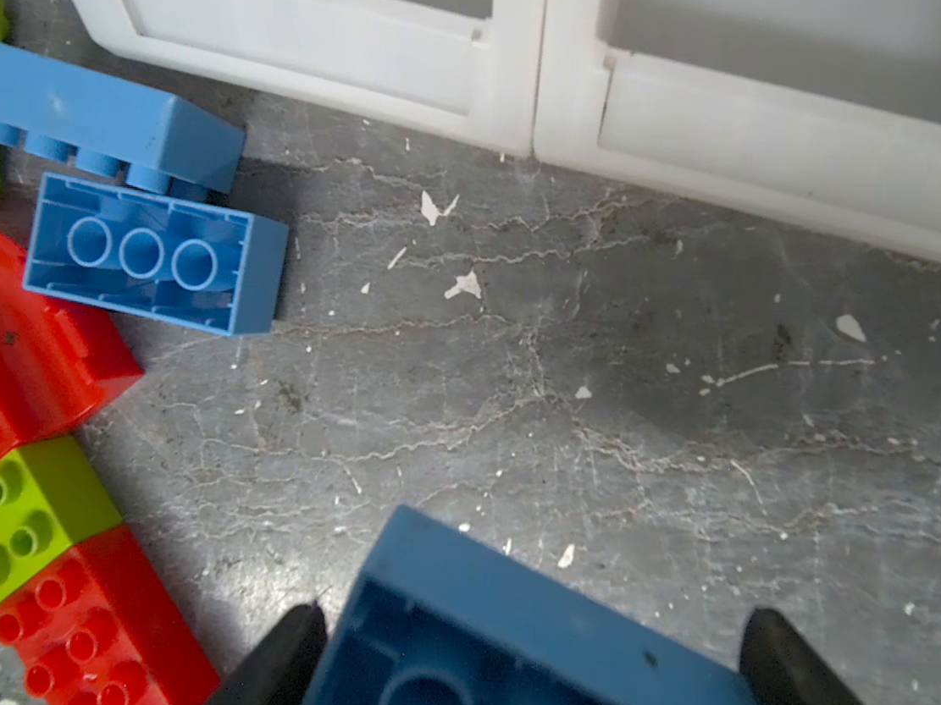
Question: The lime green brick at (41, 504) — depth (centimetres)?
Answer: approx. 16.3 centimetres

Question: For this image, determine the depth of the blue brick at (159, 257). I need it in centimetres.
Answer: approx. 15.6 centimetres

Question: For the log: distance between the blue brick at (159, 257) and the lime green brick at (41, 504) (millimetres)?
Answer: approx. 77 millimetres

